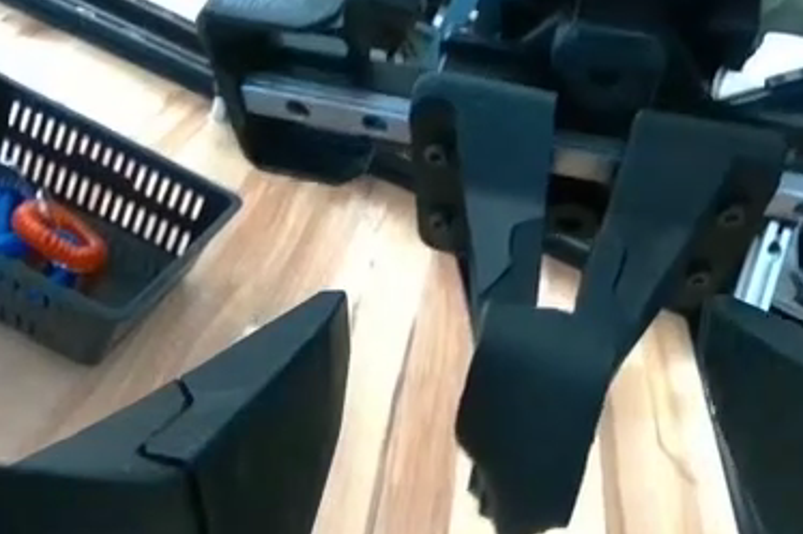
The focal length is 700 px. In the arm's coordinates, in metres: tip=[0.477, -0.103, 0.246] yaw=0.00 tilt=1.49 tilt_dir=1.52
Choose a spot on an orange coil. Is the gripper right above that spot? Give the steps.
Orange coil: at (48, 221)
Where the gripper would land: (523, 334)
Offset right in the picture ≈ -0.150 m
Offset up in the picture ≈ 0.218 m
Picture right, in the arm's axes = (cos(yaw), sin(yaw)) = (cos(0.00), sin(0.00)) = (1.000, 0.000)
Picture up, in the arm's axes = (-sin(yaw), cos(yaw)) = (0.000, 1.000)
Move = offset right × picture right + offset up × picture up = -0.150 × (1.000, 0.000) + 0.218 × (0.000, 1.000) = (-0.150, 0.218) m
Target = tip + move = (0.477, -0.103) + (-0.150, 0.218) = (0.327, 0.115) m
Distance to move = √((-0.150)² + 0.218²) = 0.265 m
Lined up (within 0.02 m)? 0.265 ≥ 0.02, so no
